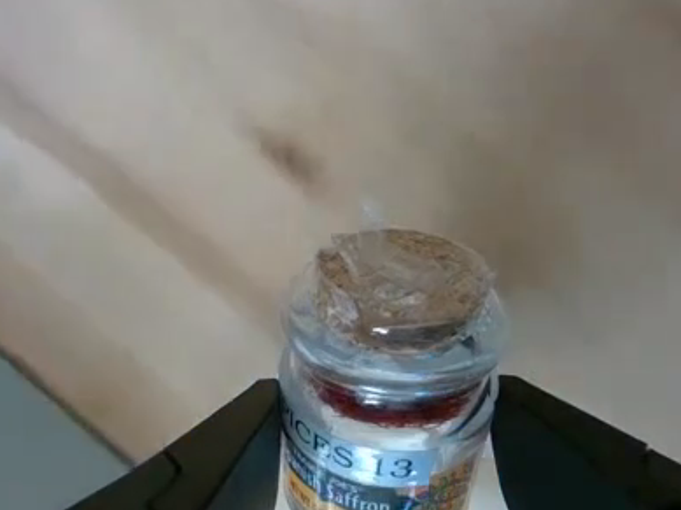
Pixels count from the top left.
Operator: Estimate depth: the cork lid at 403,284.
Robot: About 3.7 inches.
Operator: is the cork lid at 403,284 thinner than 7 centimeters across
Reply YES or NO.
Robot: YES.
